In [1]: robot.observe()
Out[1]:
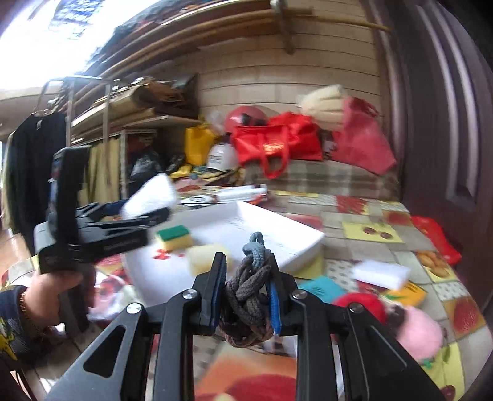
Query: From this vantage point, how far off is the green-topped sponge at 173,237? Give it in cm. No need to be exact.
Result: 32cm
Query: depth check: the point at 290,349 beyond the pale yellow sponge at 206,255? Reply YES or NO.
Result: NO
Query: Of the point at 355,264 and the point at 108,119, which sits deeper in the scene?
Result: The point at 108,119
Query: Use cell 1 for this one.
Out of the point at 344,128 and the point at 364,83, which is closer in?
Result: The point at 344,128
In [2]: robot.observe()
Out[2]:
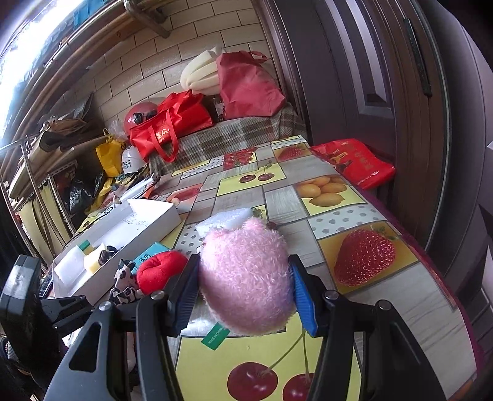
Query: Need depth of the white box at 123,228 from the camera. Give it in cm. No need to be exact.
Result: 41cm
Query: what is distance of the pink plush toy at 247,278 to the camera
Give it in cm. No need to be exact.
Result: 9cm
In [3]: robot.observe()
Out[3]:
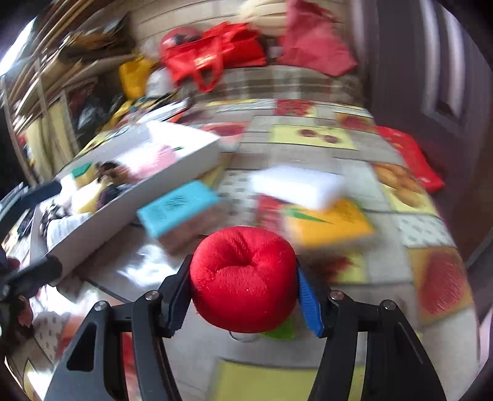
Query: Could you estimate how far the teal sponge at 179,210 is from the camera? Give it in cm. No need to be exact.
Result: 16cm
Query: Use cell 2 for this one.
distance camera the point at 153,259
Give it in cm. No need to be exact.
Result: 20cm
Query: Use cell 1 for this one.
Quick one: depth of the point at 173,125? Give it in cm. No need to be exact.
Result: 106cm
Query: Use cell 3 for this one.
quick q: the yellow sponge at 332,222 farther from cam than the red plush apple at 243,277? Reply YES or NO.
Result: YES
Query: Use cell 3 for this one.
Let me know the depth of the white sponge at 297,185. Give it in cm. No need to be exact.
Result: 16cm
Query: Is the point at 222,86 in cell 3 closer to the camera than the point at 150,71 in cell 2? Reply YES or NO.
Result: YES
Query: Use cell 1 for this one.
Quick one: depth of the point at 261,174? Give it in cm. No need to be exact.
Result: 84cm
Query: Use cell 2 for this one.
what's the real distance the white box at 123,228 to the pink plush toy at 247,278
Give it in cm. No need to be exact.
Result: 44cm
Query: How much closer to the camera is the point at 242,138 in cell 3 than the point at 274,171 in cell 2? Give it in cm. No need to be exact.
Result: 12cm
